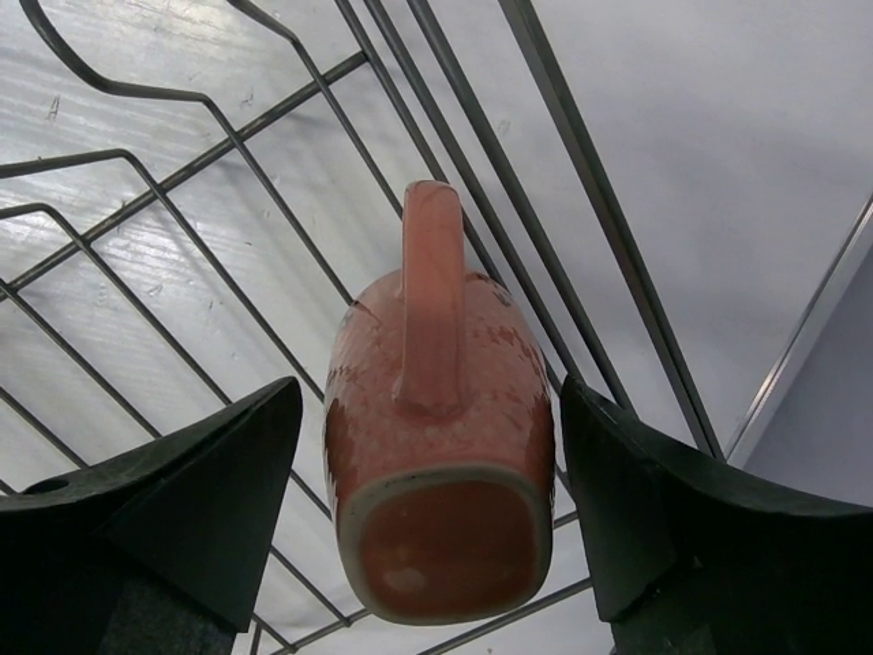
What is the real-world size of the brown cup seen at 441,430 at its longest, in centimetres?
9.7 cm.
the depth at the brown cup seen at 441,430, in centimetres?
10.5 cm.
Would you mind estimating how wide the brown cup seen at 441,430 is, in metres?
0.053 m.
